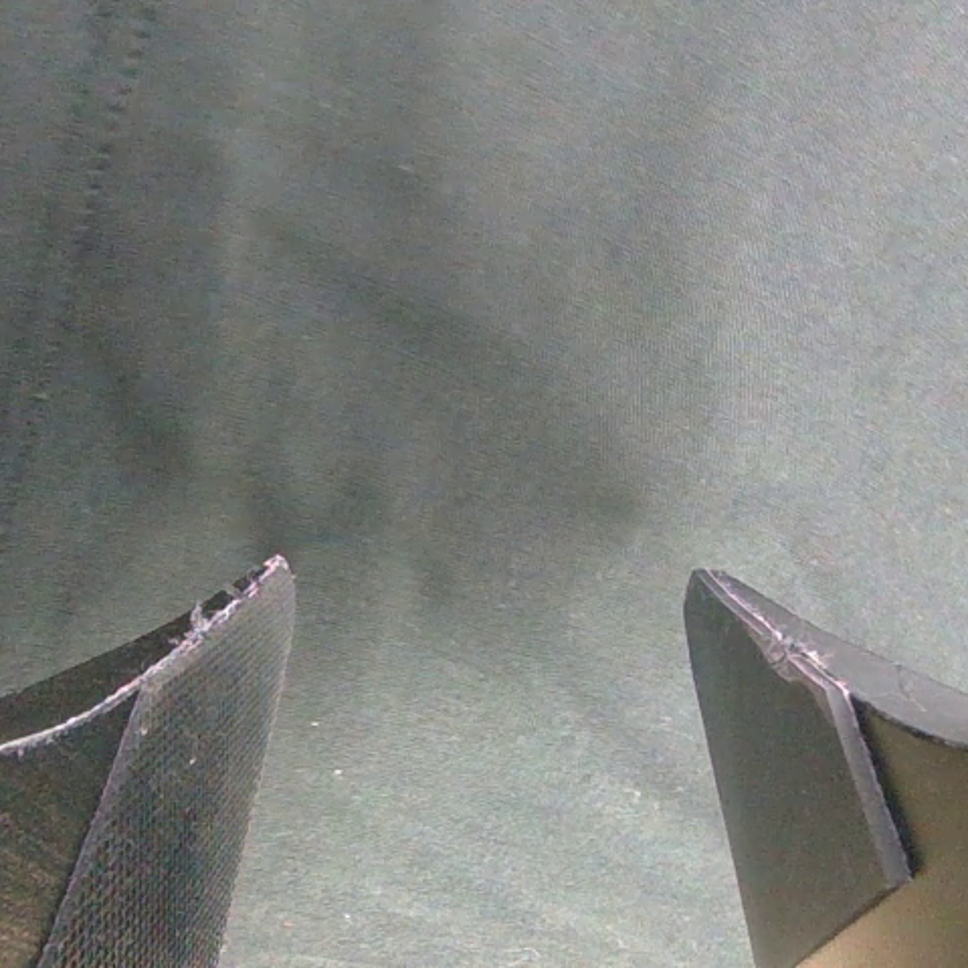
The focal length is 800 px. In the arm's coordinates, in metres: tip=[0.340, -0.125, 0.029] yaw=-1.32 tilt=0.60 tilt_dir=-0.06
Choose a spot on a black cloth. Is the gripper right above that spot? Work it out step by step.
Black cloth: at (504, 312)
Spot straight below the gripper: (479, 551)
Error right in the picture ≈ 0.004 m
Error up in the picture ≈ 0.049 m
Picture right, in the arm's axes = (cos(yaw), sin(yaw)) = (cos(-1.32), sin(-1.32)) = (0.248, -0.969)
Picture up, in the arm's axes = (-sin(yaw), cos(yaw)) = (0.969, 0.248)
Move = error right × picture right + error up × picture up = 0.004 × (0.248, -0.969) + 0.049 × (0.969, 0.248) = (0.048, 0.008) m
New position = tip + move = (0.340, -0.125) + (0.048, 0.008) = (0.388, -0.117) m
Distance to move = √(0.048² + 0.008²) = 0.049 m
Lined up (within 0.02 m)? 0.049 ≥ 0.02, so no
